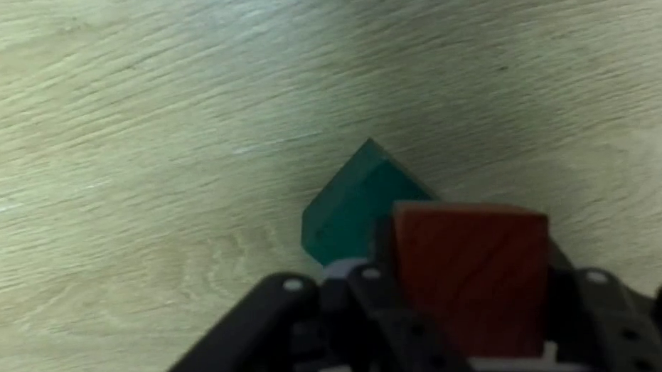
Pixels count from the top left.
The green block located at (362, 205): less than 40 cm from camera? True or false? True
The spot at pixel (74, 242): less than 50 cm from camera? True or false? True
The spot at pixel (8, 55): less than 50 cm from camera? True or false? True
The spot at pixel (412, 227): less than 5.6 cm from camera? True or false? False
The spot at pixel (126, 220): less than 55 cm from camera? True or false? True
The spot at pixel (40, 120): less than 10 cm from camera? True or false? False
